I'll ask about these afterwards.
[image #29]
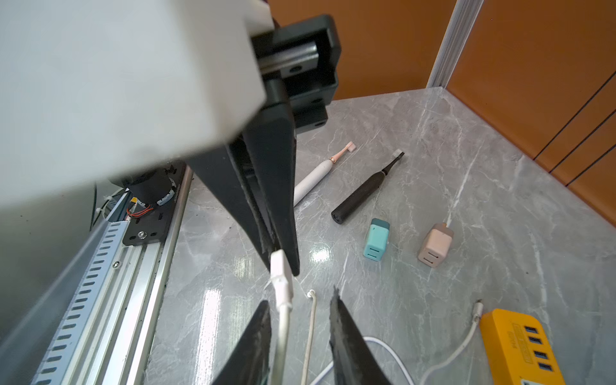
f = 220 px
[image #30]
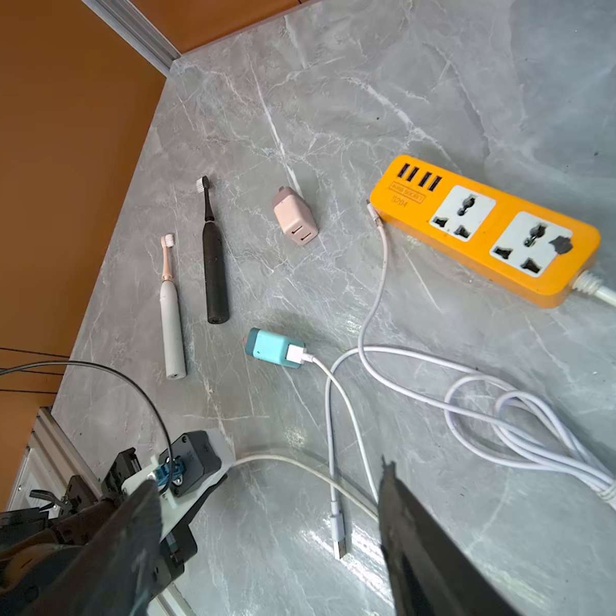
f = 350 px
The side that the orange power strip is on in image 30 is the right.
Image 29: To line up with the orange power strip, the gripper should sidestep right.
